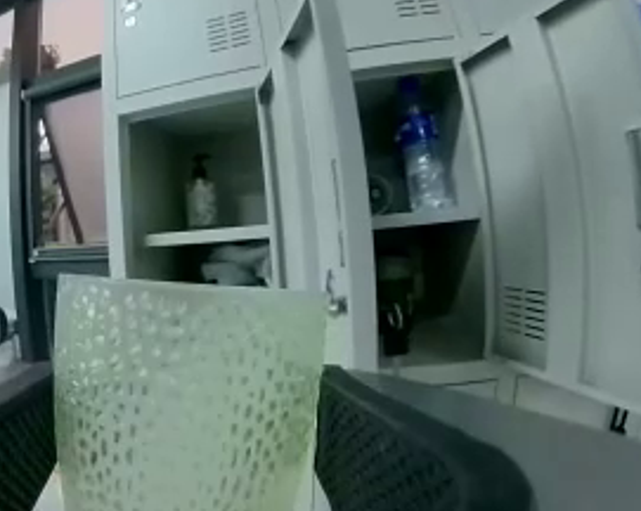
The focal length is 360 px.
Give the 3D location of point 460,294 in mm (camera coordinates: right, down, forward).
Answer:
(245, 70, 665)

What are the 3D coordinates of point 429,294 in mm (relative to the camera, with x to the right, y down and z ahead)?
(219, 80, 767)

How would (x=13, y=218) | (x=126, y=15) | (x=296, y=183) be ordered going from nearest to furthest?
(x=296, y=183) → (x=126, y=15) → (x=13, y=218)

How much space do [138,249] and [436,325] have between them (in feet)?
1.839

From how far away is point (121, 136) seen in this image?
50.1cm

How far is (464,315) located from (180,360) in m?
0.653

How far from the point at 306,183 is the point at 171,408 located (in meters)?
0.326

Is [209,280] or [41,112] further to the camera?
[41,112]

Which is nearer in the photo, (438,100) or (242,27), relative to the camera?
(242,27)

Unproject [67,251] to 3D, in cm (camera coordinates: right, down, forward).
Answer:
(-100.4, 1.8, 120.6)

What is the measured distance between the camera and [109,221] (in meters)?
0.506

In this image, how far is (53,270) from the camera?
1207mm

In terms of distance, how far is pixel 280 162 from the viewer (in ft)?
1.571

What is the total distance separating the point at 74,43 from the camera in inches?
46.72

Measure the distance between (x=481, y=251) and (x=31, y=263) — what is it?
1.568 metres

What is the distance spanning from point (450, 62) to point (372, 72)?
0.384ft

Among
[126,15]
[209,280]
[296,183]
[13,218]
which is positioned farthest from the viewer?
[13,218]

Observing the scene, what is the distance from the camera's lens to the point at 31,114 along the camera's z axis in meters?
1.141

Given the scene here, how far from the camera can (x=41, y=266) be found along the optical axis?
1197 millimetres

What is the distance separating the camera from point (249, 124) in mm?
723

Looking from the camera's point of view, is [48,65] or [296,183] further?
[48,65]

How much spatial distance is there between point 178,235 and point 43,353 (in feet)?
4.283

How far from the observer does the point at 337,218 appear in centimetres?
32.1
